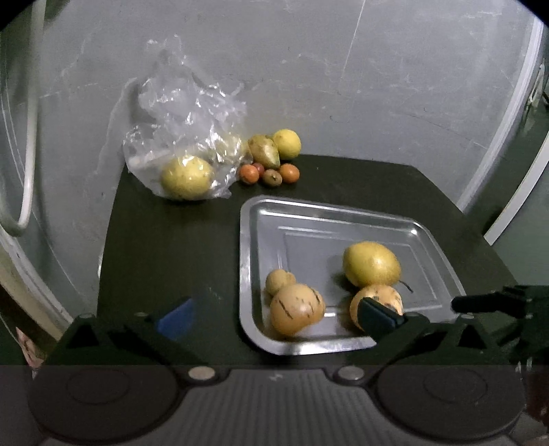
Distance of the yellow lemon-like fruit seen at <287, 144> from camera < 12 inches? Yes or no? no
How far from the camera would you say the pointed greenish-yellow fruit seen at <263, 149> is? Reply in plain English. 15.1 inches or so.
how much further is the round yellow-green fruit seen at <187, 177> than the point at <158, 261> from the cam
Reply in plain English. It's 1.5 inches farther away.
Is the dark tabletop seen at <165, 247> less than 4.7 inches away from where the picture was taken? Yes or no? no
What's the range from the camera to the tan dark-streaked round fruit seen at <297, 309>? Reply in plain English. That's 7.8 inches.
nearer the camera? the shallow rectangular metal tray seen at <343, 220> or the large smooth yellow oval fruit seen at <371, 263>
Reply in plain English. The large smooth yellow oval fruit is closest.
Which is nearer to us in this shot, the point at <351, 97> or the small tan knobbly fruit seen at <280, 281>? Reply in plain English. The small tan knobbly fruit seen at <280, 281>, by the look of it.
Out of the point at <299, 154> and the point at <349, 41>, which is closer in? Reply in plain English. The point at <349, 41>, it seems.
